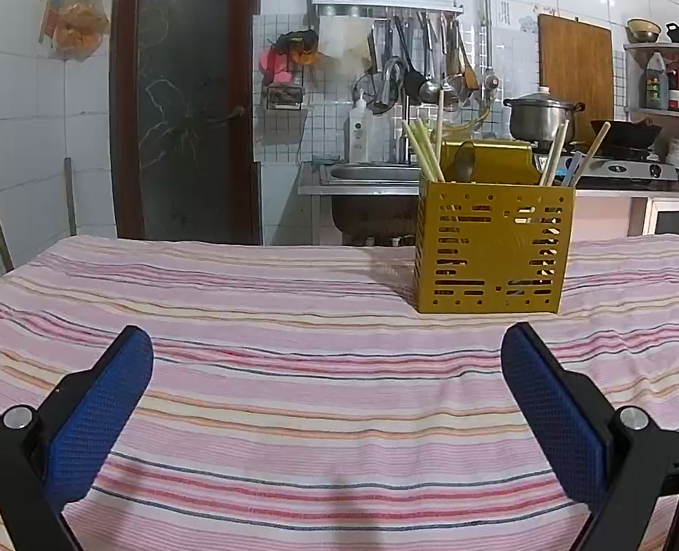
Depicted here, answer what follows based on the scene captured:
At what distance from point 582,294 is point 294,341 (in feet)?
1.05

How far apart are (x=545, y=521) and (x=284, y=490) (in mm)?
137

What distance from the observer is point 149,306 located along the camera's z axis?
38.7 centimetres

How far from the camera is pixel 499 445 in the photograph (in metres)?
0.23

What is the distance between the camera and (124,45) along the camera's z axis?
142.0 cm

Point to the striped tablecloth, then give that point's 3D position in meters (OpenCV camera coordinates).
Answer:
(296, 391), at (-0.029, 0.082, 0.291)

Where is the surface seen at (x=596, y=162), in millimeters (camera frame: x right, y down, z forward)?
(876, -348, 1215)

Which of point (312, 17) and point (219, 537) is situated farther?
point (312, 17)

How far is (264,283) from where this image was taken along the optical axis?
0.46 metres

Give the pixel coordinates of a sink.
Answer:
(365,175)

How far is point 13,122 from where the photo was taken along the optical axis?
1141 millimetres

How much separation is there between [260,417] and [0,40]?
1.59m

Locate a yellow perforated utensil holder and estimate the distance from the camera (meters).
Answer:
(494, 246), 0.388 meters

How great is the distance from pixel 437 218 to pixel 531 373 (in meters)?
0.30

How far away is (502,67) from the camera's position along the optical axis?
1.53 m

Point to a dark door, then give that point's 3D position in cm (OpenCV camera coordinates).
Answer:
(186, 75), at (-62.4, -79.7, 150.6)

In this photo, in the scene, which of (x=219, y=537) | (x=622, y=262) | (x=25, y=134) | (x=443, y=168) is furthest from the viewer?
(x=25, y=134)

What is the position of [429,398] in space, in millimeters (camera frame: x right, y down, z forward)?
(62, 87, 285)

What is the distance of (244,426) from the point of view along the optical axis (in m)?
0.25

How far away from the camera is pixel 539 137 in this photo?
50.21 inches

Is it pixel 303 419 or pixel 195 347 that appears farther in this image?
pixel 195 347
